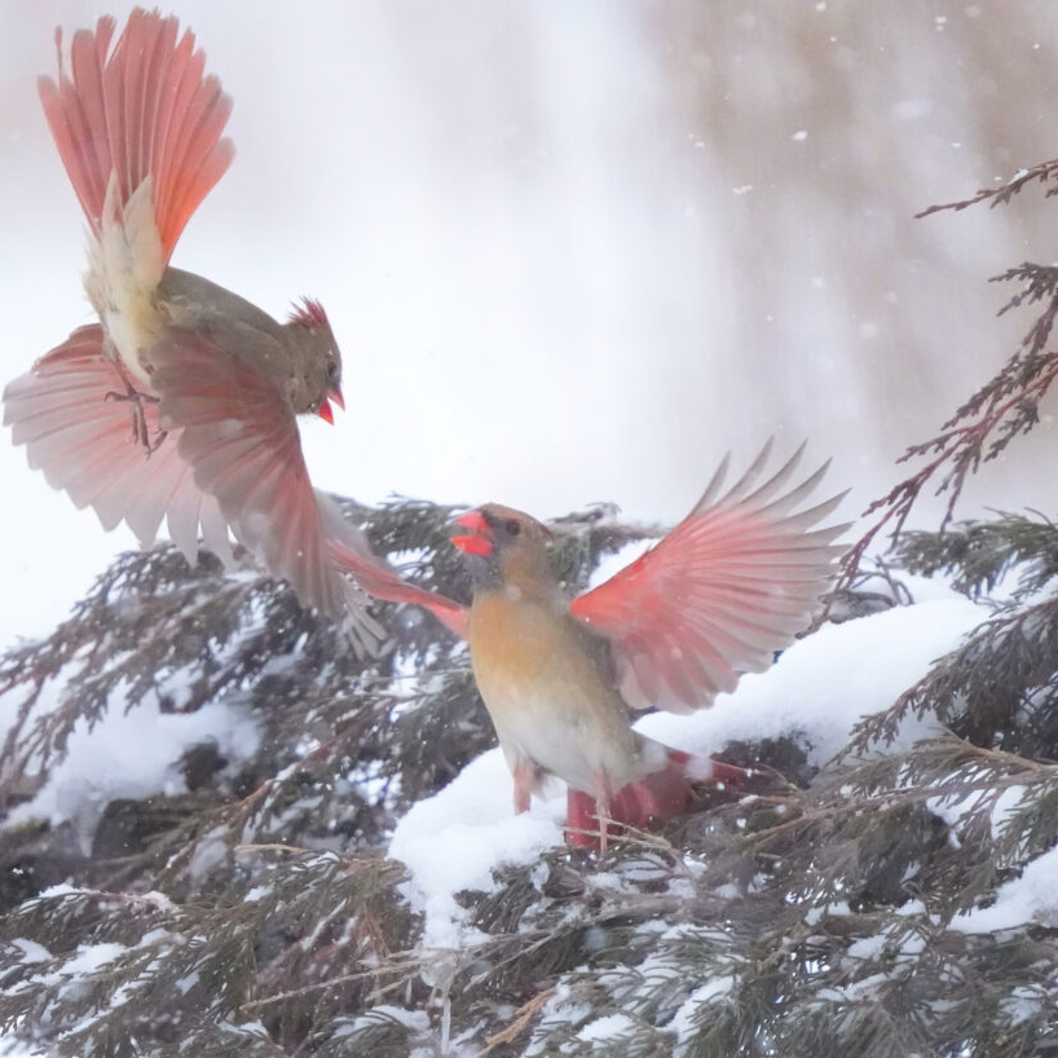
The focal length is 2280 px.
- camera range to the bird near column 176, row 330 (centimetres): 86.5
